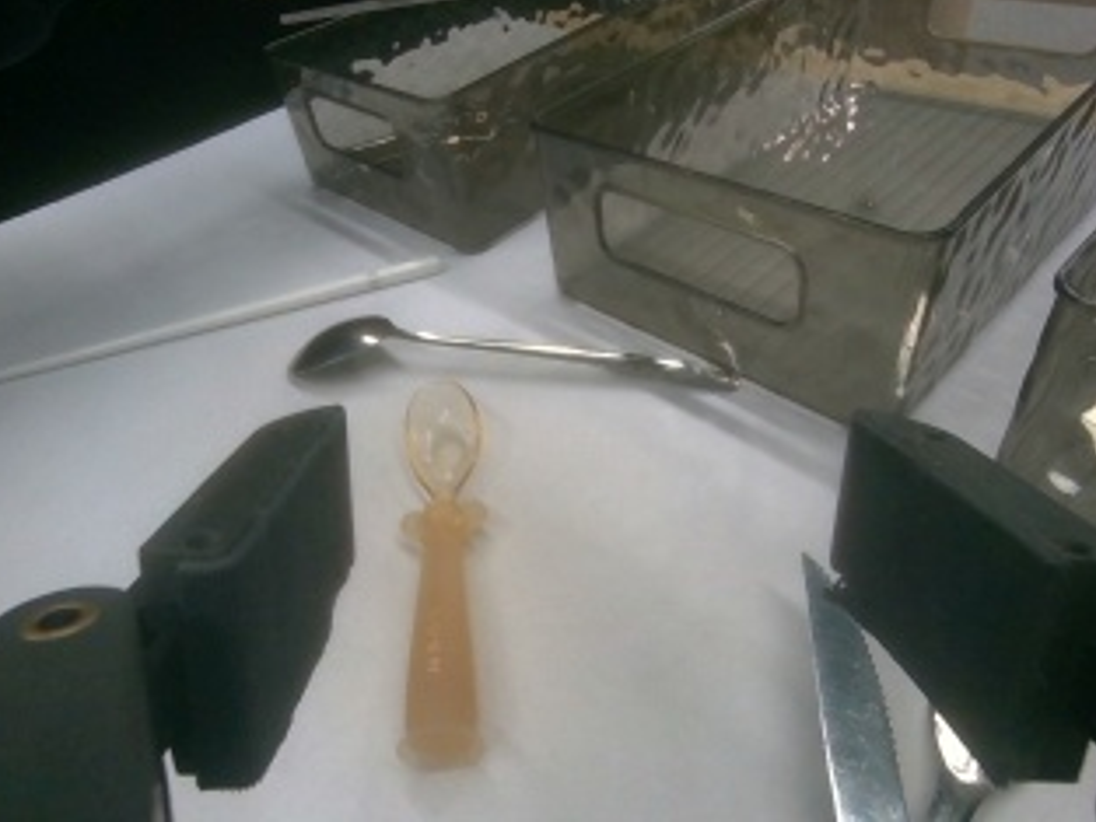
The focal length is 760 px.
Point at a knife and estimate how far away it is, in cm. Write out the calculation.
Position in the image: (852, 701)
Endpoints: (821, 694), (880, 684)
Apparent size = √((880 − 821)² + (694 − 684)²) = 60 px
Physical size ≈ 1.4 cm
Distance = focal length × physical size / apparent size = 760 × 1.4 / 60 = 17.7 cm
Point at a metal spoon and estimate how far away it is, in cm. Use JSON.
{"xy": [358, 334], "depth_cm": 32.0}
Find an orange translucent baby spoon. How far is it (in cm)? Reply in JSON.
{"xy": [446, 431], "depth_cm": 27.8}
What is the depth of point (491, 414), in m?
0.282
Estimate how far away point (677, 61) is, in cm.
32.5
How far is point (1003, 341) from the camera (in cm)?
27.1
